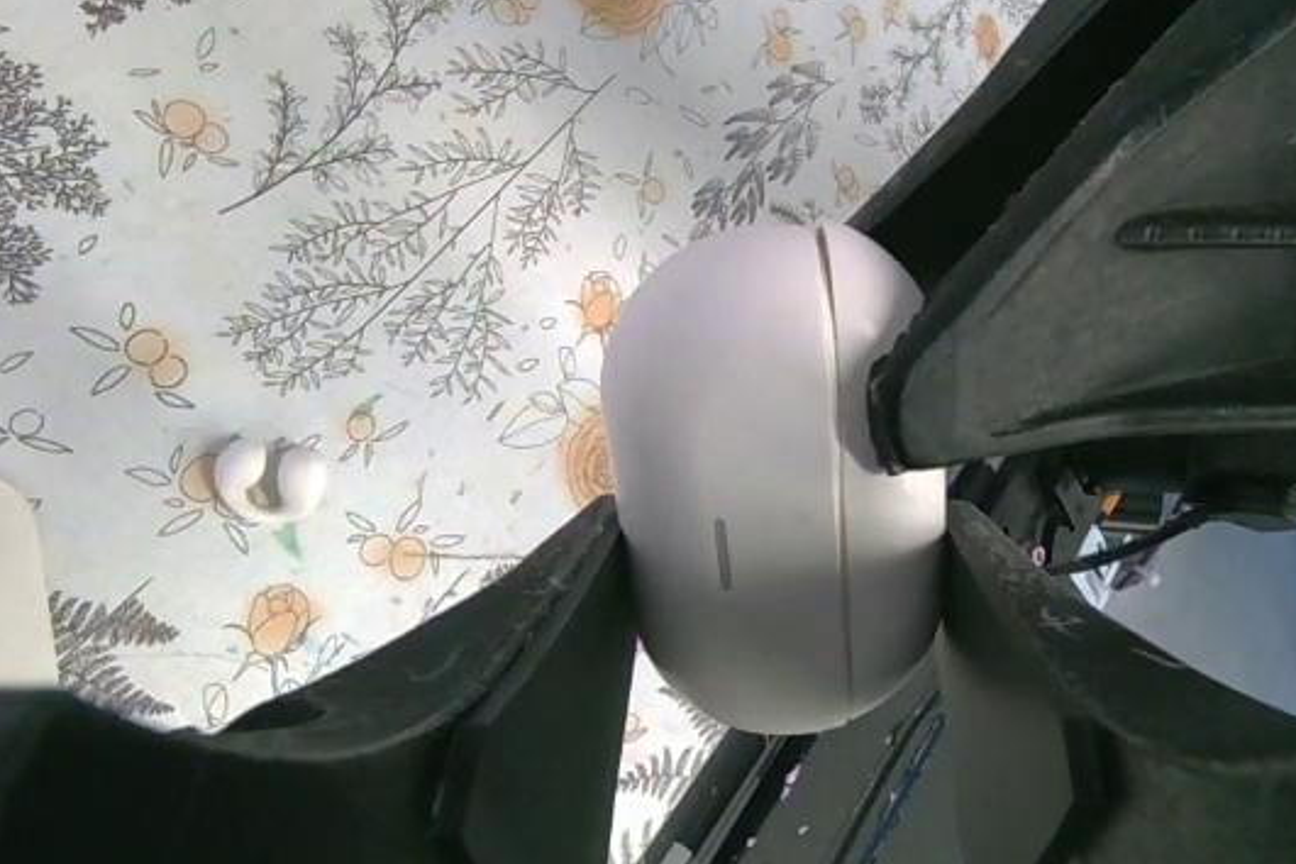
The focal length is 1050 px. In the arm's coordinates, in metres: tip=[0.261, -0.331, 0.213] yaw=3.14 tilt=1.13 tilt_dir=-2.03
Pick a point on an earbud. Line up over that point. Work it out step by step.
Earbud: at (237, 464)
Spot straight below the gripper: (321, 496)
Error right in the picture ~ -0.021 m
Error up in the picture ~ 0.008 m
Picture right, in the arm's axes = (cos(yaw), sin(yaw)) = (cos(3.14), sin(3.14)) = (-1.000, 0.002)
Picture up, in the arm's axes = (-sin(yaw), cos(yaw)) = (-0.002, -1.000)
Move = error right * picture right + error up * picture up = -0.021 * (-1.000, 0.002) + 0.008 * (-0.002, -1.000) = (0.021, -0.008) m
Target = tip + move = (0.261, -0.331) + (0.021, -0.008) = (0.282, -0.339) m
Length of the move = sqrt(0.021**2 + (-0.008)**2) = 0.022 m
Lined up before moving (within 0.02 m)? 0.022 >= 0.02, so no
